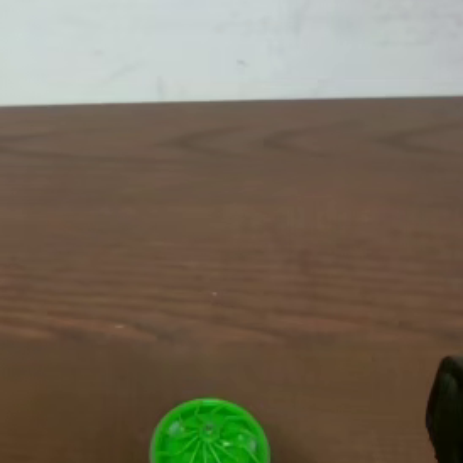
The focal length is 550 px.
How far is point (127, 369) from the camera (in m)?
0.305
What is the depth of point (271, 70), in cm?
58.1
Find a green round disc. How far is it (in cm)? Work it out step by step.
Pixel: (210, 443)
Opposite edges: (151, 446), (267, 446)
Apparent span = 267 - 151 = 116 px
Real span ≈ 5.0 cm
Depth = focal length * real span / apparent span = 550 * 5.0 / 116 = 23.7 cm
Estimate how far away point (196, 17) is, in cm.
55.7
